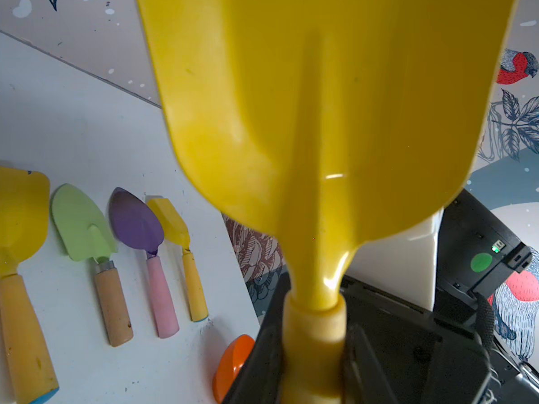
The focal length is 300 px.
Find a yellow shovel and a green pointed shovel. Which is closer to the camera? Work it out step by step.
Yellow shovel: at (8, 193), depth ≈ 28.7 cm
Green pointed shovel: at (80, 221), depth ≈ 35.7 cm
Depths: 28.7 < 35.7
Closer to the camera: yellow shovel
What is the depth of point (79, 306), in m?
0.327
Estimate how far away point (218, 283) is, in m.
0.608
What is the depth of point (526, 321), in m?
0.695
